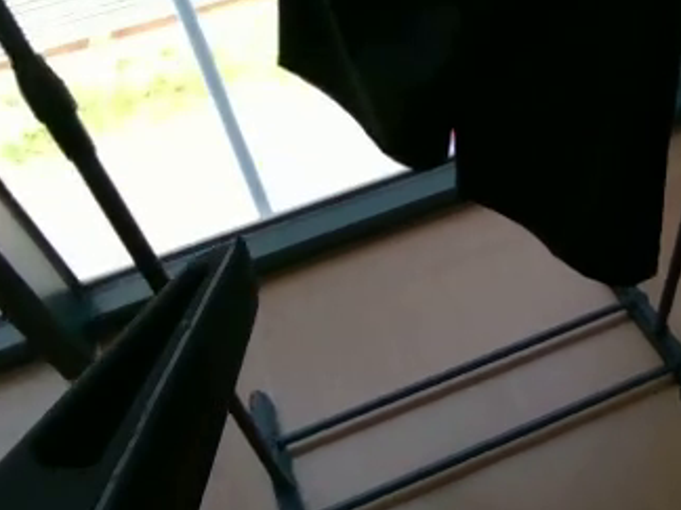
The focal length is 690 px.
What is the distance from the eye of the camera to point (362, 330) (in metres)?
1.492

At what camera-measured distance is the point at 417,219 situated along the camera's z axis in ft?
5.569

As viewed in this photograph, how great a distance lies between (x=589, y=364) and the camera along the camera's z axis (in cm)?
129.9

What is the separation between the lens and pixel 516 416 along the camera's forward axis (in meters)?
1.258

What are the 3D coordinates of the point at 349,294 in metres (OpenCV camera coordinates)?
(0.027, 0.092, 1.575)

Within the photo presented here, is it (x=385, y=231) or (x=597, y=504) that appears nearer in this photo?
(x=597, y=504)

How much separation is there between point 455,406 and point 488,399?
67 mm

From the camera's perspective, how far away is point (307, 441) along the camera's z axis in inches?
52.29

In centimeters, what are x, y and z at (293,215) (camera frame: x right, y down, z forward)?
(-10.6, -9.5, 171.0)

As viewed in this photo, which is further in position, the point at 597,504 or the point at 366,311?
the point at 366,311

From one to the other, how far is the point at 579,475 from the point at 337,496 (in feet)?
1.429

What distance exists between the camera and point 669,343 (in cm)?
125.8

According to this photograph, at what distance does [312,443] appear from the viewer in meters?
1.322

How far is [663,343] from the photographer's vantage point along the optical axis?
126.6 centimetres

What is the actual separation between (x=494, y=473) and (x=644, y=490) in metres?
0.263

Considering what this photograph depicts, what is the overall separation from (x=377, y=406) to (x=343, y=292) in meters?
0.331

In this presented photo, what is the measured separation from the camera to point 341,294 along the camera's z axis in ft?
5.185

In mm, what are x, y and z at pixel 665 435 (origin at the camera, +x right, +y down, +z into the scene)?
(592, 331, 1162)

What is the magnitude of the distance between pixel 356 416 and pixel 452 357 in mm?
231

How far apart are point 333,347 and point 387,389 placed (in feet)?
0.551
